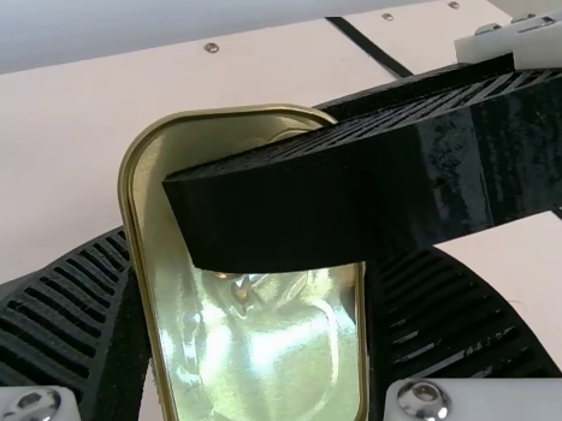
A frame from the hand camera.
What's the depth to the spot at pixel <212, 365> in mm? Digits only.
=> 113
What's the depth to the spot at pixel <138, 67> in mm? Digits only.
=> 431
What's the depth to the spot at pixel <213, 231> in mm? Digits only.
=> 100
